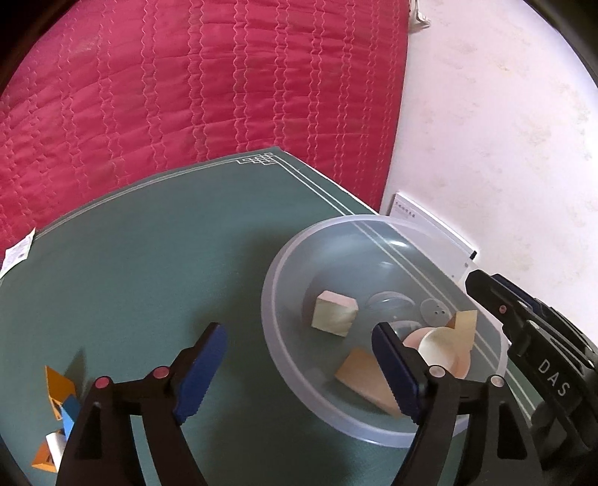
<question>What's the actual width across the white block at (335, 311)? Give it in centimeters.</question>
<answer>3.0 cm</answer>
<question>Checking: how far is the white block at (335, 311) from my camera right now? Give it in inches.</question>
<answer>6.2 in</answer>
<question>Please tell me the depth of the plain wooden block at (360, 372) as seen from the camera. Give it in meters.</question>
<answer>0.142 m</answer>
